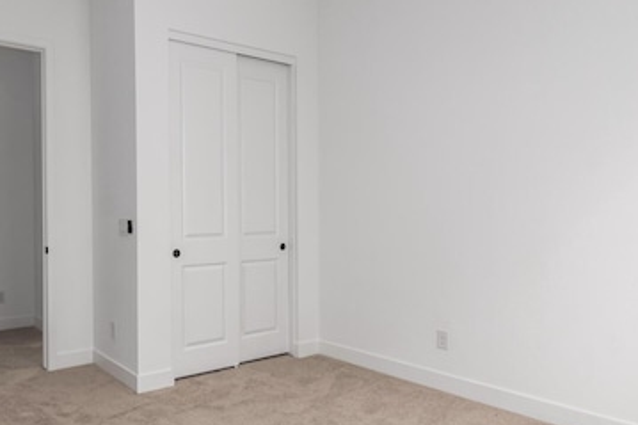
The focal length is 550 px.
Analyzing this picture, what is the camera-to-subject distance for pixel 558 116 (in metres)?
3.13

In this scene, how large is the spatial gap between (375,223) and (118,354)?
79.1 inches

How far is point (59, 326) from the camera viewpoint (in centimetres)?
368

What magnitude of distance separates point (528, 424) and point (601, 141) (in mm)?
1502

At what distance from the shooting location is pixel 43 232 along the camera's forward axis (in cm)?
366

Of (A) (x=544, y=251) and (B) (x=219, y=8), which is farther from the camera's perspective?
(B) (x=219, y=8)

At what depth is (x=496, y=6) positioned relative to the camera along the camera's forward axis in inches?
133

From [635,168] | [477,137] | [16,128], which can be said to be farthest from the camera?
[16,128]

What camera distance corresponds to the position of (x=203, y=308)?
12.3ft

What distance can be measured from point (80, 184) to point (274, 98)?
1.61 meters

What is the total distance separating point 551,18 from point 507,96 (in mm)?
443

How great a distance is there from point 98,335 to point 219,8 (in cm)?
251

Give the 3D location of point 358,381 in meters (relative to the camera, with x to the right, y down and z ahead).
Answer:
(0.24, 1.12, 3.71)

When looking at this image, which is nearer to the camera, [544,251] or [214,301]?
[544,251]

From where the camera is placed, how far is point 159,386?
11.1 feet

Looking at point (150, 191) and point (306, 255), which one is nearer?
point (150, 191)

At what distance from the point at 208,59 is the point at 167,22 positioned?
1.30 feet

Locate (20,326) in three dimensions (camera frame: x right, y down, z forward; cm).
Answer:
(-291, 111, 494)

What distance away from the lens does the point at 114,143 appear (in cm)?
356

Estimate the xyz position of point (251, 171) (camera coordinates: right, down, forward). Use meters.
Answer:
(-0.52, -0.31, 4.09)

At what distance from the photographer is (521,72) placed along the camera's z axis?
129 inches

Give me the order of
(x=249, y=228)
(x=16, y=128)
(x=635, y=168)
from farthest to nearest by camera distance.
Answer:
(x=16, y=128) > (x=249, y=228) > (x=635, y=168)

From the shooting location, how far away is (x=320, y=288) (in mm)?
4444
